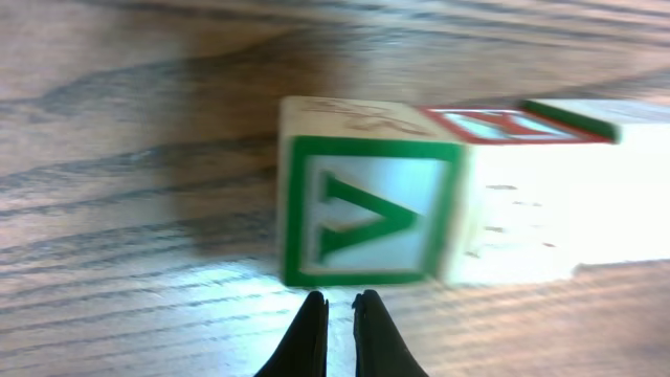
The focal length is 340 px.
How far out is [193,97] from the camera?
7.3 centimetres

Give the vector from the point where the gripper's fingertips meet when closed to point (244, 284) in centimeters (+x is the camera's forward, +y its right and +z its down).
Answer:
(0.1, -2.5, -0.7)

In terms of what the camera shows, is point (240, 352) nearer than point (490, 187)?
No

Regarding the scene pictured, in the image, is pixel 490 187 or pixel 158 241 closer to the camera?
pixel 490 187

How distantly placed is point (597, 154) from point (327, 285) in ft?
0.177

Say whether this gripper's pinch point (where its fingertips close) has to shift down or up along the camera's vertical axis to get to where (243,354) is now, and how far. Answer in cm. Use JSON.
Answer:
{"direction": "down", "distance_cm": 1.9}

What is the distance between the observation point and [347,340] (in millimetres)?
113

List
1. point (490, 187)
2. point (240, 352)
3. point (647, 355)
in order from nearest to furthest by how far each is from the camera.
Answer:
point (490, 187) < point (240, 352) < point (647, 355)

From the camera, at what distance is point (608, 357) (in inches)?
5.49

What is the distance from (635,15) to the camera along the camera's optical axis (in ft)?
0.261

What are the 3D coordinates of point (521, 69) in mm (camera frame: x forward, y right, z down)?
(81, 45, -29)

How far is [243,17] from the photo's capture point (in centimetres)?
6.8

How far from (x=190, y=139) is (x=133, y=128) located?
0.012 m

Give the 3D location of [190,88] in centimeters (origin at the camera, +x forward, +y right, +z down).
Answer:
(7.2, -3.1, -2.2)

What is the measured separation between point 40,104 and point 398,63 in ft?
0.250

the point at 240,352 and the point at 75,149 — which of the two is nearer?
the point at 75,149

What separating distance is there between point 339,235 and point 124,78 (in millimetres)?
55

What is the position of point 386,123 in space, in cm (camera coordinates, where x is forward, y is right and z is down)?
(6.2, 0.9, -1.2)

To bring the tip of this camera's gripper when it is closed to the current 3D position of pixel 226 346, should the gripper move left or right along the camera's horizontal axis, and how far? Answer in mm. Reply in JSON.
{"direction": "left", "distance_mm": 33}

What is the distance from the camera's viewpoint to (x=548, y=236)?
66mm

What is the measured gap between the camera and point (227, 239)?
3.52 inches

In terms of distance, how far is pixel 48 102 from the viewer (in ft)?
0.228

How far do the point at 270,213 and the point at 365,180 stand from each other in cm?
4.0

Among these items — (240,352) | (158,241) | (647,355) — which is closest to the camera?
(158,241)

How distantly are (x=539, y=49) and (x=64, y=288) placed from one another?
0.134m

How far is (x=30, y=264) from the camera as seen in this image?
3.32 inches

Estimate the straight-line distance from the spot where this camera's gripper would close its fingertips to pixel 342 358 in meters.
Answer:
0.032
